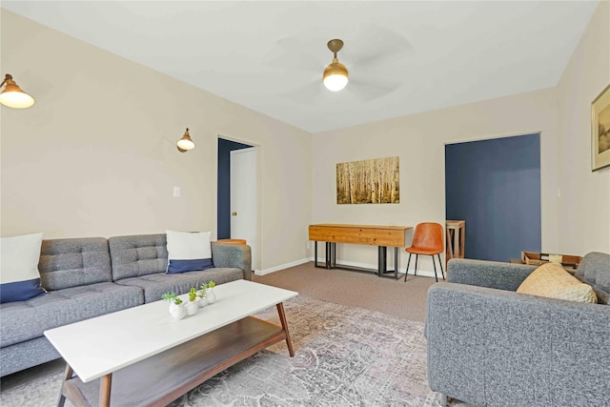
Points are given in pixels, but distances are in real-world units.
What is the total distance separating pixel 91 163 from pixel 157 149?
624mm

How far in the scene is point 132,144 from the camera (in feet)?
8.89

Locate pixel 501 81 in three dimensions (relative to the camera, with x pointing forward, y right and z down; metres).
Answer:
(3.07, 2.24, -1.39)

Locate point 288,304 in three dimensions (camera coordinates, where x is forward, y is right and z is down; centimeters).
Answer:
(284, -18, 107)

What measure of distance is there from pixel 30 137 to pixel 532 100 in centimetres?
517

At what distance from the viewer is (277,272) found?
429 cm

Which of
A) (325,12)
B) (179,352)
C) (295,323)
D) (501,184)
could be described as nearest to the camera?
(179,352)

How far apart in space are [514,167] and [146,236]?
564 cm

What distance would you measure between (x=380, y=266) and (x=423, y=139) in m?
2.01

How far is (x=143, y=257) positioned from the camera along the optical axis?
2520mm

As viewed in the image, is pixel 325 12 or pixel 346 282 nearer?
pixel 325 12

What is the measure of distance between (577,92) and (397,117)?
2168 mm

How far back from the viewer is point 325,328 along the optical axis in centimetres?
228

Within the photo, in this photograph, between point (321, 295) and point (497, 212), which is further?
point (497, 212)

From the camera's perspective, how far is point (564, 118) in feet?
9.34

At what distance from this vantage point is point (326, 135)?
200 inches

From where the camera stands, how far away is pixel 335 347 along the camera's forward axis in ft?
6.44

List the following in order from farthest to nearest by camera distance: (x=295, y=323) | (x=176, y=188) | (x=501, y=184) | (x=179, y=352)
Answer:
(x=501, y=184), (x=176, y=188), (x=295, y=323), (x=179, y=352)

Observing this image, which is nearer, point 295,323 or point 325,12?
point 325,12

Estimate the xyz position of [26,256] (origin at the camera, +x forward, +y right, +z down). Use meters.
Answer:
(1.81, -1.87, 0.36)

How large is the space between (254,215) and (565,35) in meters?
4.02

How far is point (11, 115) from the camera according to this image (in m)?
2.04

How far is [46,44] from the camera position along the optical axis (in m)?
2.20
